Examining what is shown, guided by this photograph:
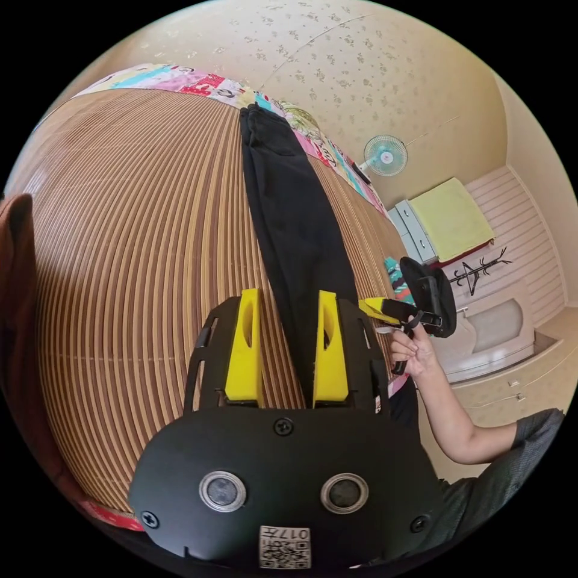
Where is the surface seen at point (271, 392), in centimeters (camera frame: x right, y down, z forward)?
(-2.3, 11.5, 18.0)

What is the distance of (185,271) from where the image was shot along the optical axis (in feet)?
0.533

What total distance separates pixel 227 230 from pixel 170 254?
8.6 cm

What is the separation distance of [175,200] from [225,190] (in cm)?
8.7

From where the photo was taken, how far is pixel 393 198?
1973 mm

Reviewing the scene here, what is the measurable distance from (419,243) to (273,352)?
2504 mm

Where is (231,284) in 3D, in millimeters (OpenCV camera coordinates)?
(-73, -13, 201)

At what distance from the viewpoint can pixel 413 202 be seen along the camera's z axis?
1.912m

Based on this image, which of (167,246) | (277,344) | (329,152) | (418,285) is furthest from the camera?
(329,152)

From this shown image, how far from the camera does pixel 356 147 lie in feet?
4.051

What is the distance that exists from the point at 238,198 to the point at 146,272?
0.184 meters

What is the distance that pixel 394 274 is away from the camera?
0.625 m

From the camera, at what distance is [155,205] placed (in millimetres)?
154

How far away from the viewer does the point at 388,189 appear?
1.811 metres

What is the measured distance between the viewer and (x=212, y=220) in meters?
0.203

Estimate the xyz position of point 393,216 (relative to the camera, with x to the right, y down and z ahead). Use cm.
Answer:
(149.7, -114.6, 206.8)

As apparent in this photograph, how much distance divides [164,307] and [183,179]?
7.62 inches

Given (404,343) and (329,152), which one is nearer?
(404,343)

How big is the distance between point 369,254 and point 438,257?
2.026m

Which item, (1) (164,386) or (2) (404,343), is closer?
(1) (164,386)

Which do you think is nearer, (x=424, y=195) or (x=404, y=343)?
(x=404, y=343)

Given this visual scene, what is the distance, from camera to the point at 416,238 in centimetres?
186.0

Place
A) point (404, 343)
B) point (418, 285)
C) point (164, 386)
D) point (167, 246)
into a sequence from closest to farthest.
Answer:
point (164, 386)
point (167, 246)
point (404, 343)
point (418, 285)
